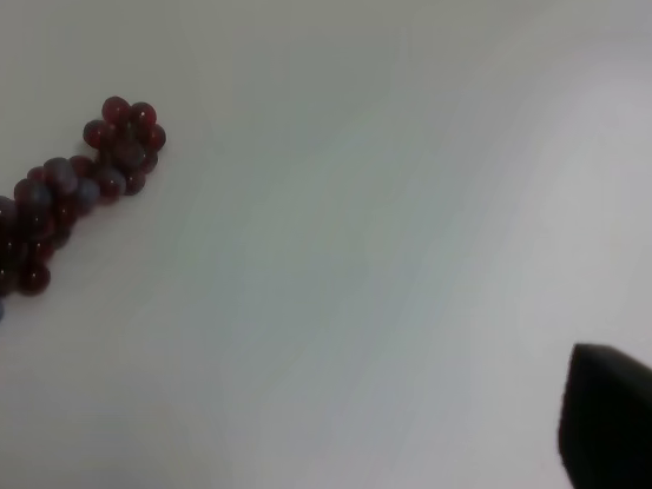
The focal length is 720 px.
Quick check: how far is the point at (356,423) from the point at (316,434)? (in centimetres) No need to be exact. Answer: 2
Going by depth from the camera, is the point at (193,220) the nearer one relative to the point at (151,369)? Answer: No.
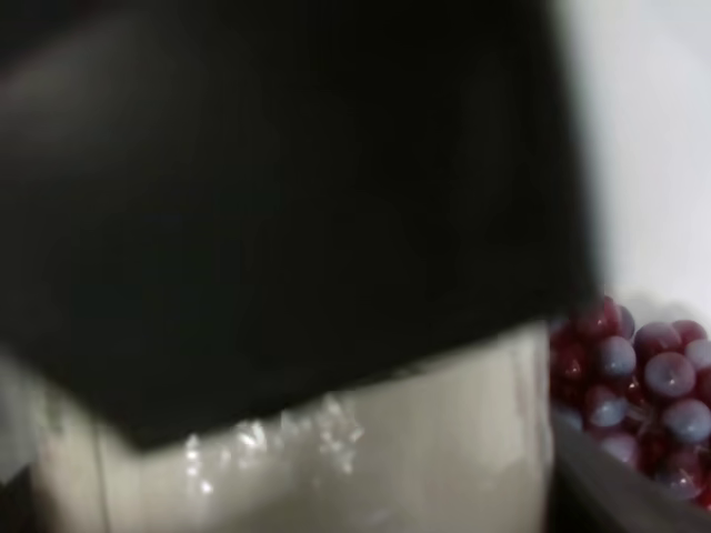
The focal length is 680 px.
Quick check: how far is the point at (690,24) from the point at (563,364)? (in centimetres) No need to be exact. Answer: 20
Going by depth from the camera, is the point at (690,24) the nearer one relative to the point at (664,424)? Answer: No.
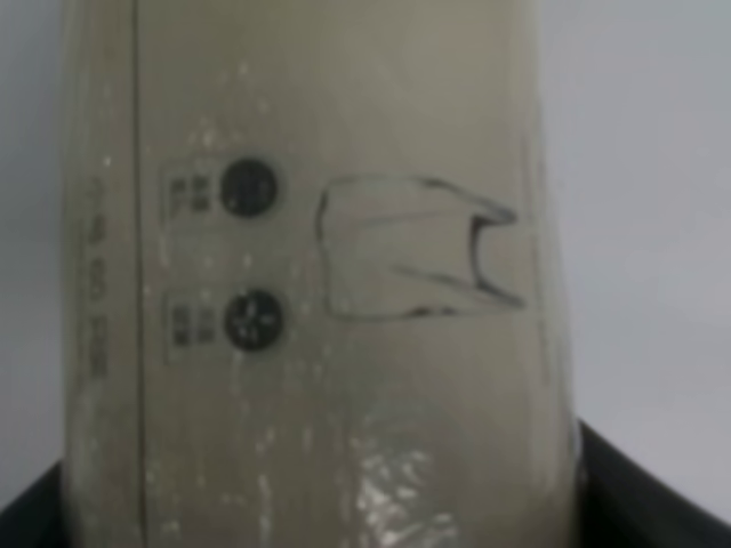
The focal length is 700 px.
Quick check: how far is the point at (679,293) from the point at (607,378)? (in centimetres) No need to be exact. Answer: 3
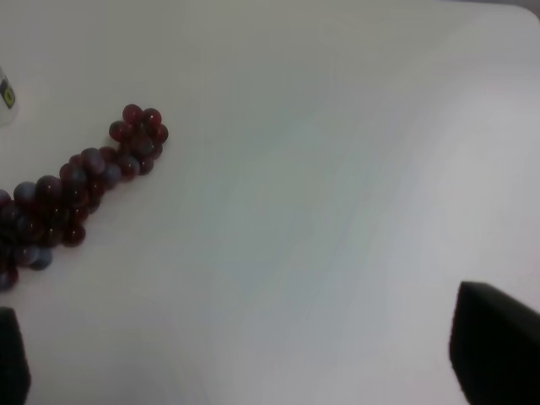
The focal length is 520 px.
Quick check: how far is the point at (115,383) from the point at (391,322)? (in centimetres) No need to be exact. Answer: 21
